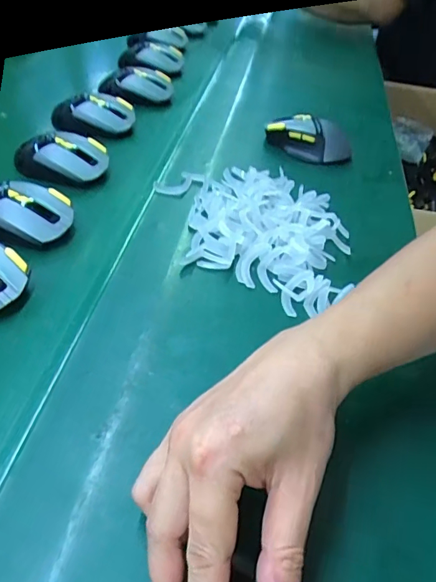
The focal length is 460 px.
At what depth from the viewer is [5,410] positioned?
0.332 metres

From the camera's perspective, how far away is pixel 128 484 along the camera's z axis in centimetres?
29.2

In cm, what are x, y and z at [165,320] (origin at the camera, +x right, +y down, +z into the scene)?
(-4.5, 2.5, 39.2)

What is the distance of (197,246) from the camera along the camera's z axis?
45.5cm

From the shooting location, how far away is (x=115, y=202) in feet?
1.806

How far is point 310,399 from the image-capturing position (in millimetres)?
240

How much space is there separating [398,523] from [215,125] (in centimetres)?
62.1

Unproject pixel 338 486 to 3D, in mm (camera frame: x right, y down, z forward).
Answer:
(75, 122, 286)

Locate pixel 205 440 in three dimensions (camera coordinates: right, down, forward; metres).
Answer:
(-0.006, 0.074, 0.225)

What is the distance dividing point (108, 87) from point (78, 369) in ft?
1.792

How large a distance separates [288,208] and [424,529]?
32.6 cm

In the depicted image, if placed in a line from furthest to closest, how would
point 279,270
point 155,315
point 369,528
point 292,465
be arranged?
point 279,270 → point 155,315 → point 369,528 → point 292,465

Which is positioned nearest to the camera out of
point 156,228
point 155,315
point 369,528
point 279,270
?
point 369,528

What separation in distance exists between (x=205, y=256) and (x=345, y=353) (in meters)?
0.213

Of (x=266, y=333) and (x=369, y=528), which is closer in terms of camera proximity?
(x=369, y=528)

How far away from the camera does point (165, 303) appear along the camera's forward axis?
1.337 ft

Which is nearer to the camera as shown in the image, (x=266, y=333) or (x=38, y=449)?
(x=38, y=449)

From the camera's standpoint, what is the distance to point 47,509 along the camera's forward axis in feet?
0.901

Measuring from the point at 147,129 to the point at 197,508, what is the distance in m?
0.616

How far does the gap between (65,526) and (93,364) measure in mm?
123

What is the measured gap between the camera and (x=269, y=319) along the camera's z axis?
40.8 centimetres

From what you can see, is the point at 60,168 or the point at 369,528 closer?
the point at 369,528

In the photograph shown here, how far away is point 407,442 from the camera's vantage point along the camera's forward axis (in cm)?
31.8
